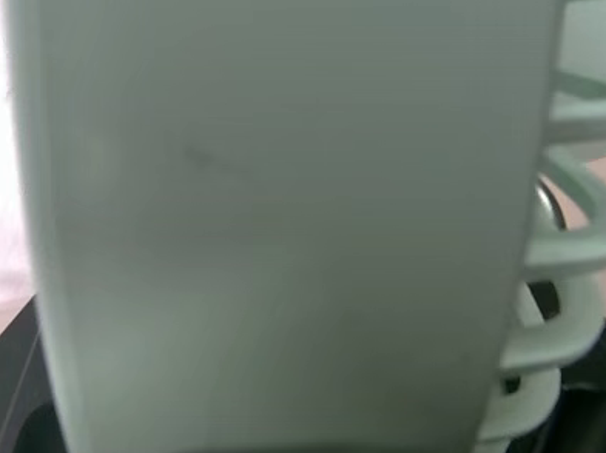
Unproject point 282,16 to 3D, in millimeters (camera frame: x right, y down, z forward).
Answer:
(-2, -17, 49)

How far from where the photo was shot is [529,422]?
6.7 cm

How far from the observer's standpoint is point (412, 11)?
1.99 inches

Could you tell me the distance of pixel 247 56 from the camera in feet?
0.162

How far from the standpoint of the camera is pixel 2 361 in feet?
0.222

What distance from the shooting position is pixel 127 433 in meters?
0.064

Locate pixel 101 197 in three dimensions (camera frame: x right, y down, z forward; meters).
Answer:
(-0.018, -0.003, 0.052)

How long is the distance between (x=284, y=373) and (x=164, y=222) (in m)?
0.020

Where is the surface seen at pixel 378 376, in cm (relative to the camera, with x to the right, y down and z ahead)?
(0.7, 1.5, 6.3)

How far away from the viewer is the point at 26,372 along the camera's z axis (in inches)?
2.64

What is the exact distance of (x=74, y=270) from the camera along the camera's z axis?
2.17 inches

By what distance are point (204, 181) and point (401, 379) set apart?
0.095 feet

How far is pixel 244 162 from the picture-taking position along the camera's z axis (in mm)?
53

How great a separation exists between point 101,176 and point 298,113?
0.018 m

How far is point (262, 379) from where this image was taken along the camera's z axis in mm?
62
